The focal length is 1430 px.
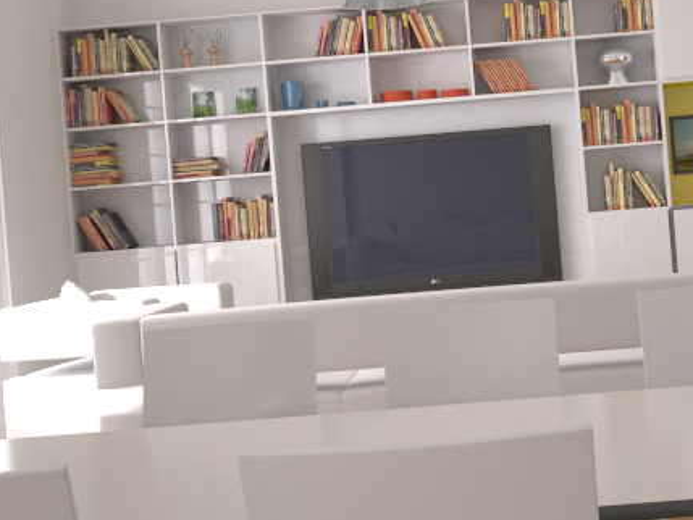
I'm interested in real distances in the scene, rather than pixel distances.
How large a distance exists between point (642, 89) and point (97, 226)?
3706 millimetres

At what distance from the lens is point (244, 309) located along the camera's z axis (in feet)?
18.2

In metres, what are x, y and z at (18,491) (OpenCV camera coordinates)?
(-0.43, 0.30, 1.97)

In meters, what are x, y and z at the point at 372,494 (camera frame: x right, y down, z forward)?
(0.04, 0.31, 1.91)

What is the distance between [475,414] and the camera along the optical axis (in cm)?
335

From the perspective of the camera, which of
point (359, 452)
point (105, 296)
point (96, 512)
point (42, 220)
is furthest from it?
point (42, 220)

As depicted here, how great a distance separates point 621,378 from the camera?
537 centimetres

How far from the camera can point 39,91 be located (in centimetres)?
914

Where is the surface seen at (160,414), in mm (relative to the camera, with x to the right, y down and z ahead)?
(-497, 415, 3995)

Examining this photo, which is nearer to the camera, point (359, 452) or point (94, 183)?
point (359, 452)

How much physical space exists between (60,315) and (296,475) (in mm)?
5310

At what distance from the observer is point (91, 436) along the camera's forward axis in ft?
11.8

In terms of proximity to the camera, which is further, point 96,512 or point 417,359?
point 417,359

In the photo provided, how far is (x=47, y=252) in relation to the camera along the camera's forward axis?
9100mm

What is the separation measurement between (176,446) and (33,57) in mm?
6189

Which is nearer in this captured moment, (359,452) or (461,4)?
(359,452)

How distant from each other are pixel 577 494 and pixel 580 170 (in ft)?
24.2

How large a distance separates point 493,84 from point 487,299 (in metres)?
4.02

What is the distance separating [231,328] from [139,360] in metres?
1.64

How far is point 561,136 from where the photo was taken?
9.40 metres

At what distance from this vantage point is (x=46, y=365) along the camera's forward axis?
895 cm

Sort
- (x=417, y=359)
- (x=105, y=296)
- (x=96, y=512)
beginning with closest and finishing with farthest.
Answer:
(x=96, y=512) < (x=417, y=359) < (x=105, y=296)

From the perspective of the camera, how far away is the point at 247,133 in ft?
31.7
